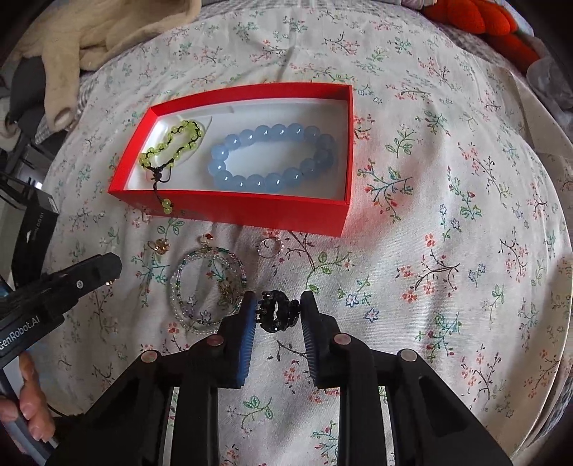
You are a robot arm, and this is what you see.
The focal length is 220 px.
Estimate depth: the surface at (199, 221).
The camera is 17.7cm from the surface at (199, 221).
Which is farther from the spot the photo was taken from, the surface at (438, 318) or the surface at (444, 159)?
I think the surface at (444, 159).
Could you estimate how far the surface at (295, 162) is from the camera?
The depth is 12.7cm.
quick check: the surface at (163, 312) or the surface at (284, 114) closer to cam?
The surface at (284, 114), by the look of it.
quick q: the surface at (417, 208) under 30cm from the cam? Return a boolean.
True
